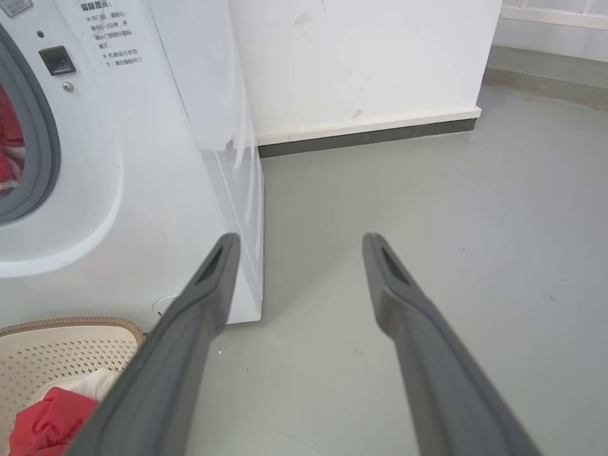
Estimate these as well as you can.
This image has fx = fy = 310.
Query: Tell me if the spot at pixel (226, 346) is farther away than the white wall at (362, 64).
Result: no
Query: Tell me if the spot at pixel (425, 408) is farther away than the spot at pixel (217, 310).
Result: no
Query: Tell me if the spot at pixel (102, 231) is farther away than the spot at pixel (34, 346).
Result: no
Query: Tell me if the spot at pixel (479, 102) is farther away than the spot at pixel (380, 58).
Result: yes
Query: In the actual world, the white wall at (362, 64) is how far from the spot at pixel (425, 408)? A rough figure will do. Spell it out.
Result: ninety-one centimetres
Query: how far apart the spot at pixel (226, 346) and the spot at pixel (479, 102)
A rough figure will do. Spell it out.
Result: one hundred sixteen centimetres
